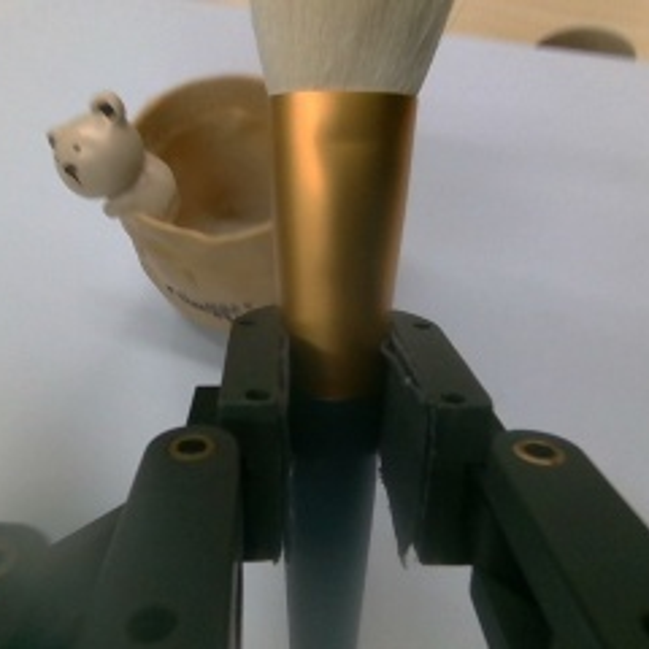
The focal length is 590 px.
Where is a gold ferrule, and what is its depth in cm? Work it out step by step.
Position in the image: (344, 131)
Edge pixels: (343, 93), (343, 396)
Size in the image = 396 − 93 = 303 px
Actual size ≈ 3.9 cm
Distance = focal length × actual size / size in the image = 590 × 3.9 / 303 = 7.6 cm
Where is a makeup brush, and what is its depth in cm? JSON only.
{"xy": [344, 47], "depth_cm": 6.7}
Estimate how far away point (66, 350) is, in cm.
26.0
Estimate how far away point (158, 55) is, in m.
0.346
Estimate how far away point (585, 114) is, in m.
0.252
